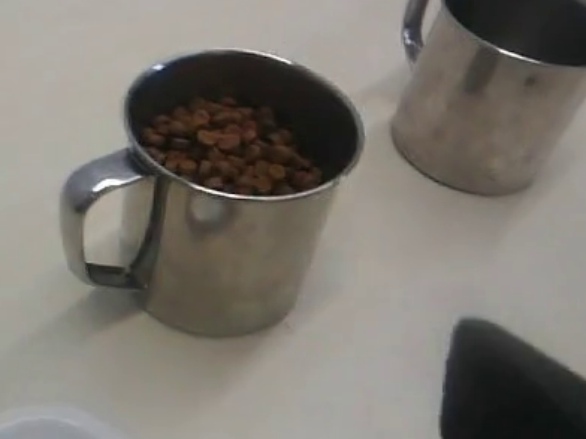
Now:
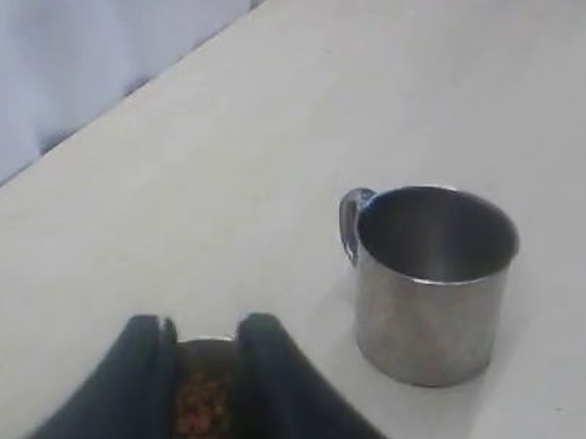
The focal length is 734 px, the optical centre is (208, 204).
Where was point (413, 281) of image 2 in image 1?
[499, 53]
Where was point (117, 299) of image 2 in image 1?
[131, 39]
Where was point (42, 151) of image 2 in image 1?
out of view
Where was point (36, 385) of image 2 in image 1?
[27, 99]
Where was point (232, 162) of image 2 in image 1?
out of view
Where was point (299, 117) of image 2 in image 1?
out of view
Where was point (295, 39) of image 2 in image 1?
out of view
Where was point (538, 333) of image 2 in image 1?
out of view
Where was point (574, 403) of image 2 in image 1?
out of view
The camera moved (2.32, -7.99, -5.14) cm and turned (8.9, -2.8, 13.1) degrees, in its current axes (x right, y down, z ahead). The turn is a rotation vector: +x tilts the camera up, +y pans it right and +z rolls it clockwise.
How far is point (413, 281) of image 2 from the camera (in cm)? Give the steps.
Same point in image 1: (499, 53)
Lens distortion: small
Corrected for the turn = (499, 53) rotated by (-8.9, 2.8, -13.1) degrees = (504, 101)
Parallax in y = 101 − 281 = -180 px
Pixels from centre = 101 − 204 = -103 px
Depth = (focal length × move down − pixels from centre × move ahead) ÷ parallax = (734 × (-7.99) − (-103) × (-5.14)) ÷ (-180) = (-5864.66 − 529.42) ÷ (-180) = -6394.08 ÷ (-180) = 35.5 cm
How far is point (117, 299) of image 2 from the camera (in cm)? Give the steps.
Same point in image 1: (131, 39)
Lens distortion: small
Corrected for the turn = (131, 39) rotated by (-8.9, 2.8, -13.1) degrees = (146, 172)
Parallax in y = 172 − 299 = -127 px
Pixels from centre = 172 − 204 = -32 px
Depth = (focal length × move down − pixels from centre × move ahead) ÷ parallax = (734 × (-7.99) − (-32) × (-5.14)) ÷ (-127) = (-5864.66 − 164.48) ÷ (-127) = -6029.14 ÷ (-127) = 47.5 cm
